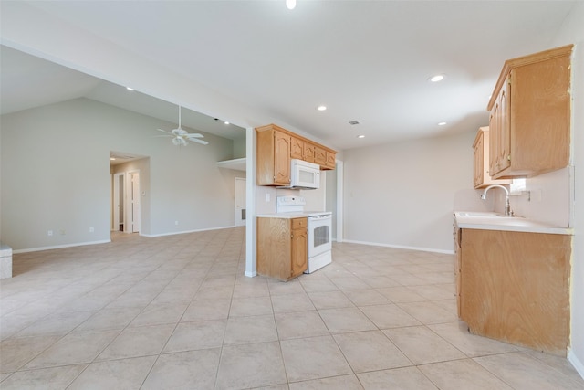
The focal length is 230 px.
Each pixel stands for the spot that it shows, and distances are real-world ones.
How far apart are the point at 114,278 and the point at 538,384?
4311 millimetres

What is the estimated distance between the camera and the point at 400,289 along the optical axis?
2795mm

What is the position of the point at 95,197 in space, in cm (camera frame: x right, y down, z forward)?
(-478, 7, 556)

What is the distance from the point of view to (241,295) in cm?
264

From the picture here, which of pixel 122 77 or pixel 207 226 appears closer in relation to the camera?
pixel 122 77

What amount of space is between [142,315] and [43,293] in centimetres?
149

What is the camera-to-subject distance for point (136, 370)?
1.46m

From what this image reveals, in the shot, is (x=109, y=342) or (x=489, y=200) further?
(x=489, y=200)

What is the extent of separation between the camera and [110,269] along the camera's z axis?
352 cm

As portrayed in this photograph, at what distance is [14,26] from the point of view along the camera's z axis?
150cm

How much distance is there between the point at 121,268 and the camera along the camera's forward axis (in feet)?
11.7

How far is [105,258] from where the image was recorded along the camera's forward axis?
13.5ft

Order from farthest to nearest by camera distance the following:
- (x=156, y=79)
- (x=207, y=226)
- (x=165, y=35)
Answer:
1. (x=207, y=226)
2. (x=156, y=79)
3. (x=165, y=35)

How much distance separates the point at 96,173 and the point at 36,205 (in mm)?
1217

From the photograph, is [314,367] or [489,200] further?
[489,200]

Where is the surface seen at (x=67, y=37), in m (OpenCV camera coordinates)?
(-1.70, -1.19, 1.74)

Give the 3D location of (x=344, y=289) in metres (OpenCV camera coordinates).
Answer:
(0.65, 1.16, 2.84)

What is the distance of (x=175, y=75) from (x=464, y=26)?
8.80ft

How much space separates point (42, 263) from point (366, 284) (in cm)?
516

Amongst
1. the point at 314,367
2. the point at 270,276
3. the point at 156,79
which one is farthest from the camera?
the point at 270,276

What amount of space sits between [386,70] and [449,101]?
137 centimetres

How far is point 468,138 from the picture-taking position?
4547 millimetres

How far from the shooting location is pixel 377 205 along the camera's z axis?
5574mm
